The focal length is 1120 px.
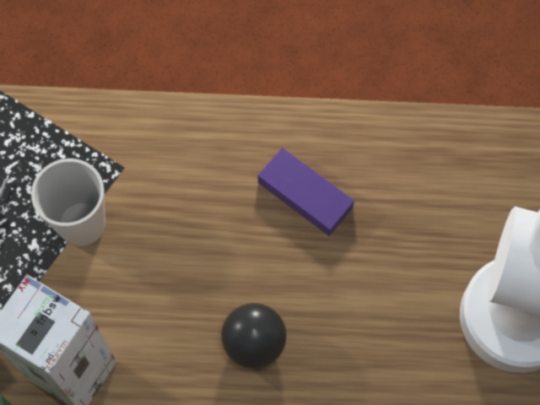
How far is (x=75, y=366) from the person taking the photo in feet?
3.39

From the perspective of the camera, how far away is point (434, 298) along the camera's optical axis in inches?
46.90

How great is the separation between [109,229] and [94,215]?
3.42 inches

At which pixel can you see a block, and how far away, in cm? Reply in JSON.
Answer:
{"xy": [305, 191], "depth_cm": 121.0}

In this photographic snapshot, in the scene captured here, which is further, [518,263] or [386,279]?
[386,279]

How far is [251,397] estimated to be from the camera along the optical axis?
115.3 cm

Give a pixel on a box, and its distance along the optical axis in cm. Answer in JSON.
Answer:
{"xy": [54, 342], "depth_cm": 98.0}

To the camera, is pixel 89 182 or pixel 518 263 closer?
pixel 518 263

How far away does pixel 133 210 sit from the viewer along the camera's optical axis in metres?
1.23

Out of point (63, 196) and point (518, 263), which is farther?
point (63, 196)

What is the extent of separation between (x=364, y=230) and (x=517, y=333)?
203 mm

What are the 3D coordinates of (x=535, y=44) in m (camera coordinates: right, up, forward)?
(0.552, 0.329, 2.335)

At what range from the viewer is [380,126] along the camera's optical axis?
4.144ft

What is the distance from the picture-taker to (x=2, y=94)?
127.7 centimetres

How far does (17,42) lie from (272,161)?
4.148 ft

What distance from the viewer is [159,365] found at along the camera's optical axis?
116.5 cm

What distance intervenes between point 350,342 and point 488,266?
16.4 cm

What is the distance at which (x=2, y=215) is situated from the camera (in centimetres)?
122.4

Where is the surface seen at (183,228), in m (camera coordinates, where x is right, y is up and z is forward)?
(-0.094, -0.028, 1.219)
